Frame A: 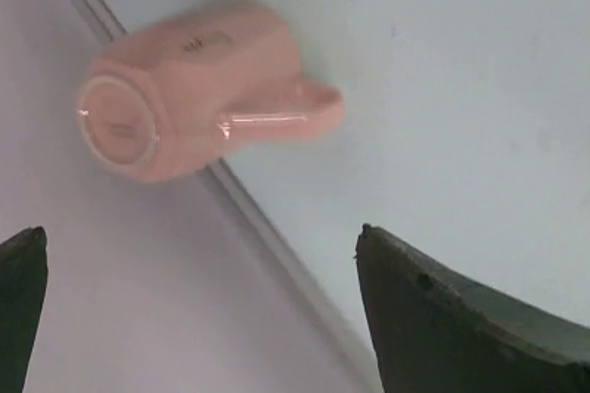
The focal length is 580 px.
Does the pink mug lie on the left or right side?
left
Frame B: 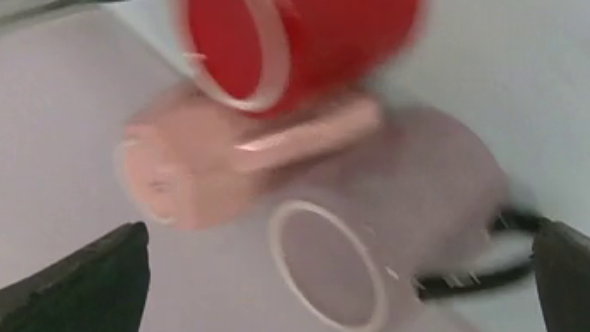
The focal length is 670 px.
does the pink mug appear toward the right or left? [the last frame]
right
